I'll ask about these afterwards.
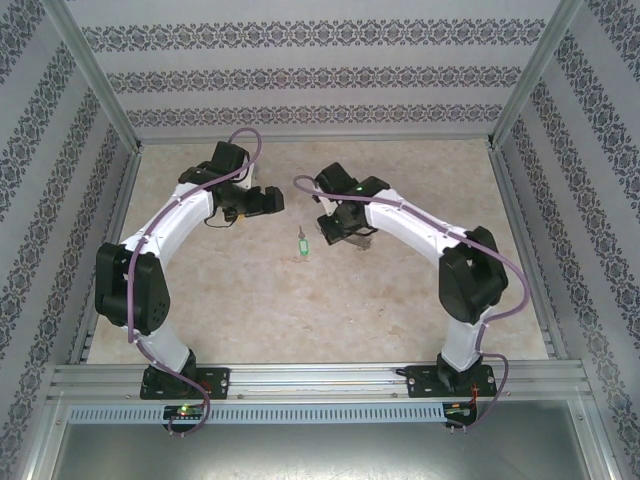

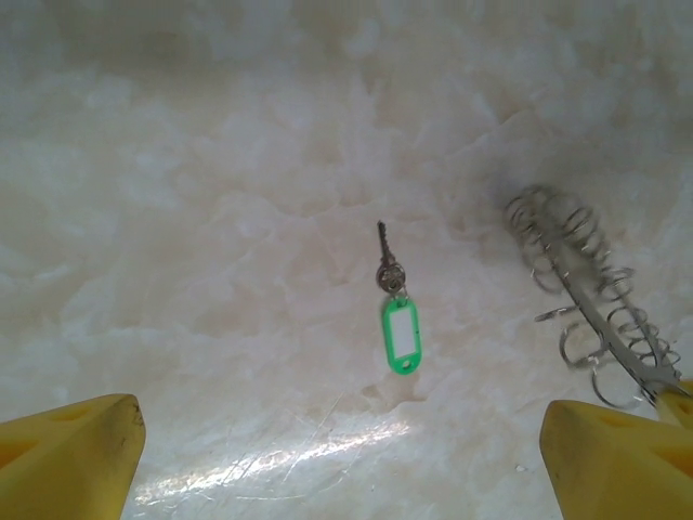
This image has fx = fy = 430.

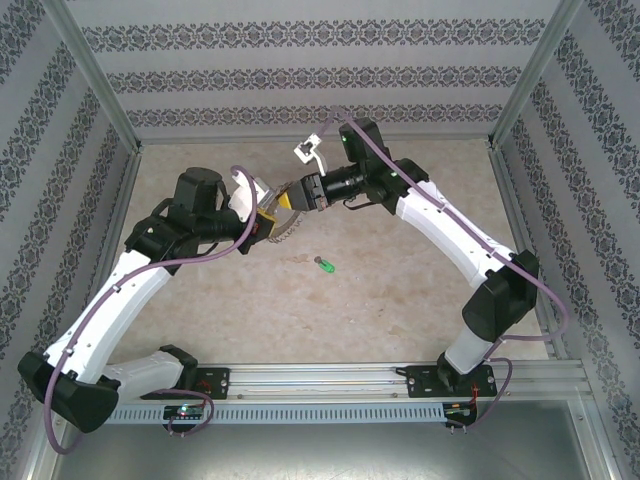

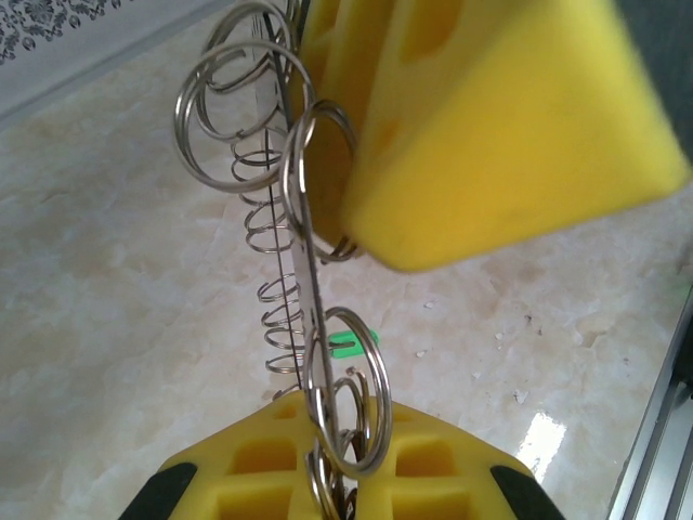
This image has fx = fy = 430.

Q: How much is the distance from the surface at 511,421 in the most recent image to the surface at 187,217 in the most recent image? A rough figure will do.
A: As the crow flies, the surface at 511,421 in the most recent image to the surface at 187,217 in the most recent image is 15 inches.
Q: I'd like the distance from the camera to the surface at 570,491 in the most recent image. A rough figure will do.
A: The surface at 570,491 in the most recent image appears at a camera distance of 14 inches.
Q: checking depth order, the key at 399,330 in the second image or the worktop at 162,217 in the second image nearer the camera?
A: Depth-wise, of the key at 399,330 in the second image and the worktop at 162,217 in the second image, the nearer is the worktop.
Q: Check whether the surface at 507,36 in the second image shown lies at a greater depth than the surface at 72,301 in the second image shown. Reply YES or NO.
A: YES
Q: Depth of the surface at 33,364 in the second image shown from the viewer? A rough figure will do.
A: The depth of the surface at 33,364 in the second image shown is 7 inches.
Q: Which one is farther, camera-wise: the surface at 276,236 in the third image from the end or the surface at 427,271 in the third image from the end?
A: Between the surface at 276,236 in the third image from the end and the surface at 427,271 in the third image from the end, the one lying at greater depth is the surface at 427,271 in the third image from the end.
